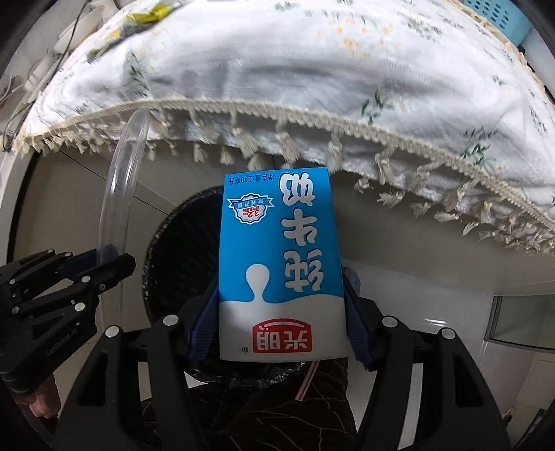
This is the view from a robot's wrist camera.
Input: Does the blue milk carton at pixel (282, 304) have a width larger than 1.3 in?
Output: yep
